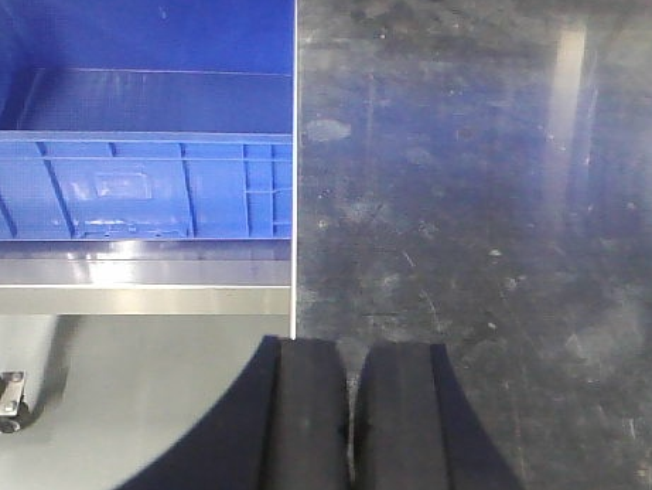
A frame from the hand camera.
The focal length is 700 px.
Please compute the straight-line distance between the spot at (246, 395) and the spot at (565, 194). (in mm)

roughly 293 millimeters

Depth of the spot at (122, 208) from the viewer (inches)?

Around 31.1 inches.

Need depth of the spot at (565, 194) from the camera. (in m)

Roughly 0.356 meters from the viewpoint.

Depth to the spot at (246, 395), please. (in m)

It's 0.099 meters away.

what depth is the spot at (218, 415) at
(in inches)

About 3.7 inches from the camera.

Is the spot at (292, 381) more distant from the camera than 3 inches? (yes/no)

Yes

